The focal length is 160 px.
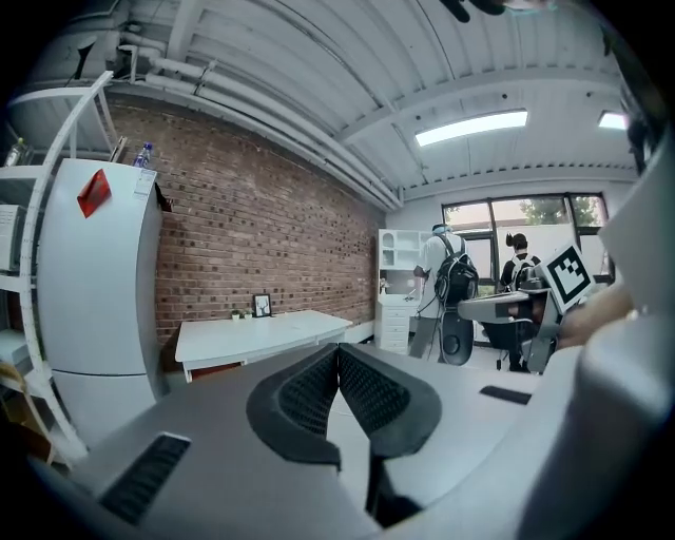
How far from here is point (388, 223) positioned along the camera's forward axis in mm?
3289

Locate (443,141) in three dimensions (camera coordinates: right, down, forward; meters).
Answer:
(1.458, -1.719, 1.571)

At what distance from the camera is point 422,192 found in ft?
8.981

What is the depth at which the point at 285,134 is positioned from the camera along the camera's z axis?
126.7cm

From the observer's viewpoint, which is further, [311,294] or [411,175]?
[411,175]

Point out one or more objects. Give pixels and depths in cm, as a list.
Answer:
- desk (258,334): 90.7 cm

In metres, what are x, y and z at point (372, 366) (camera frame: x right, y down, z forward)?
(0.019, 0.051, 0.074)

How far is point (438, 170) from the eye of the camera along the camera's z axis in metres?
2.197

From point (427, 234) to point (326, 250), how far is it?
1770mm

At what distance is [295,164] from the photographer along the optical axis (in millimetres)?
1605

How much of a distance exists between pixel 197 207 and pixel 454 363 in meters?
2.305

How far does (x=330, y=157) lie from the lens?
165.2 cm

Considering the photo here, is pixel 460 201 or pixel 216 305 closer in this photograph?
pixel 216 305

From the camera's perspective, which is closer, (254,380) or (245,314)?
(254,380)

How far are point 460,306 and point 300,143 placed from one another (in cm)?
192.7

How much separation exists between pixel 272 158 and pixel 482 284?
382.0 centimetres

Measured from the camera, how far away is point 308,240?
69.32 inches

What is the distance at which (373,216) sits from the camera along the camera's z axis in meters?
2.910
